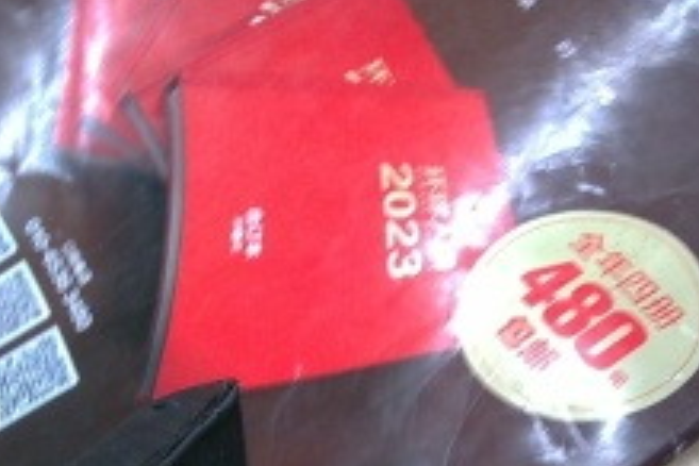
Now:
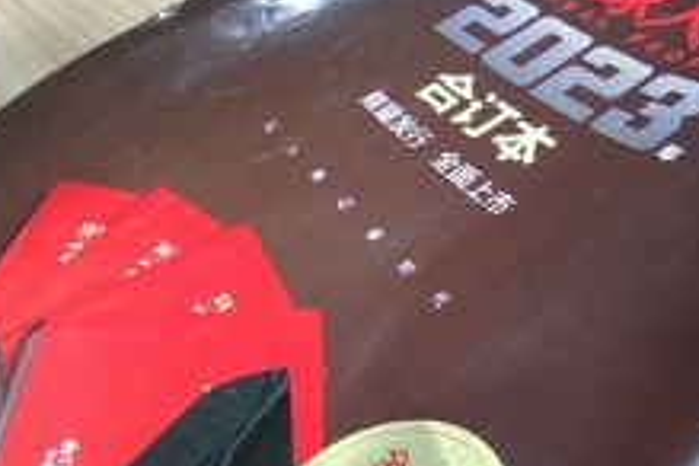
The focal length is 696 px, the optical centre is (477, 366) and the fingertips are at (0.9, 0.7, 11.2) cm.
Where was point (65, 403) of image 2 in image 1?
[237, 173]
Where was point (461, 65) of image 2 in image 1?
out of view
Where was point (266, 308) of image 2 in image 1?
[425, 82]
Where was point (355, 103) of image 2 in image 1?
out of view
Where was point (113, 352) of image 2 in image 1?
[270, 121]
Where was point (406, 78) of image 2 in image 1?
out of view
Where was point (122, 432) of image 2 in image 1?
[305, 204]
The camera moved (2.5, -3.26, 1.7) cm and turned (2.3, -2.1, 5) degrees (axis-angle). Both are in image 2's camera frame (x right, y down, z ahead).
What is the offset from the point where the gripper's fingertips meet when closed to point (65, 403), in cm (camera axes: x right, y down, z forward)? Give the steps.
In image 1: (237, 173)
Lens distortion: small
Without the rotation = (237, 173) rotated by (-2.3, 2.1, -5) degrees = (253, 225)
Disparity in x = 253 − 65 = 188 px
Pixels from centre = 253 − 477 = -224 px
Depth = (focal length × move right − pixels from centre × move ahead) / disparity = (696 × 2.5 − (-224) × 1.7) / 188 = (1740 − (-380.8)) / 188 = 2120.8 / 188 = 11.3 cm
Right of the camera = (x − centre x) × depth / focal length = (65 − 477) × 11.3 / 696 = -6.7 cm
Down from the camera = (y − centre y) × depth / focal length = (403 − 366) × 11.3 / 696 = 0.6 cm
Offset = (right, down, depth) − fingertips = (-6.7, 0.6, 11.3) − (0.9, 0.7, 11.2) = (-7.6, -0.1, 0.1) cm
Between the fingers? no
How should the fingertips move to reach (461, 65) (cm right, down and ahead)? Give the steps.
In image 1: out of view, so can't triangulate
Depth by eye ≈ 16.3 cm
Right of the camera = (x − centre x) × depth / focal length = (461 − 477) × 16.3 / 696 = -0.4 cm
Down from the camera = (y − centre y) × depth / focal length = (65 − 366) × 16.3 / 696 = -7.0 cm
Offset = (right, down, depth) − fingertips = (-0.4, -7.0, 16.3) − (0.9, 0.7, 11.2) = (-1.3, -7.7, 5.1) cm
Between the fingers? no
